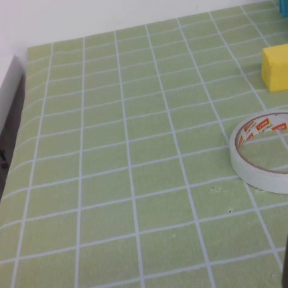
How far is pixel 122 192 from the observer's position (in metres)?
0.372

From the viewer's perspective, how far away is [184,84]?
1.640ft

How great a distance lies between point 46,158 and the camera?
1.427 feet

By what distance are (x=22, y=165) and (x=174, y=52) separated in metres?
0.267

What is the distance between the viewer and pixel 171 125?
0.439 metres

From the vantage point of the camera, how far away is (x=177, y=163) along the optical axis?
0.388m

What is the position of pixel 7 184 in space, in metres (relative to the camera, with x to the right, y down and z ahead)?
(-0.136, 0.041, 0.415)

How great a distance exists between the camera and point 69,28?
662 millimetres

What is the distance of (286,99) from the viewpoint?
17.14 inches

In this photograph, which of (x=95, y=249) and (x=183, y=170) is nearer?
(x=95, y=249)

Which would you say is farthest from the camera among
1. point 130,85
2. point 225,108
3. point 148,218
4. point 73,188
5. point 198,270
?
point 130,85

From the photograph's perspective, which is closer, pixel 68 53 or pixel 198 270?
pixel 198 270

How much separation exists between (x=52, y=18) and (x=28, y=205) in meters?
0.369

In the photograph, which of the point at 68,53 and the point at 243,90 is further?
the point at 68,53

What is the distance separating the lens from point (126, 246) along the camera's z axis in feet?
1.060

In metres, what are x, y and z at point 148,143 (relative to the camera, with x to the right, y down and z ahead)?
(0.005, -0.001, 0.422)

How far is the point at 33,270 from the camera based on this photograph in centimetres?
32.3

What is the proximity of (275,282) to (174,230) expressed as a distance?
0.282 ft

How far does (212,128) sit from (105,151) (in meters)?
0.114

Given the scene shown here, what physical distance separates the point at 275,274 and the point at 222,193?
8.6cm

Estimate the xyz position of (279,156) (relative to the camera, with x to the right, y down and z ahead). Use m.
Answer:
(0.125, 0.011, 0.370)

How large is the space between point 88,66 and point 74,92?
0.222ft

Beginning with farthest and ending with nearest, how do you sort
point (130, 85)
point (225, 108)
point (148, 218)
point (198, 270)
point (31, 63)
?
point (31, 63) → point (130, 85) → point (225, 108) → point (148, 218) → point (198, 270)
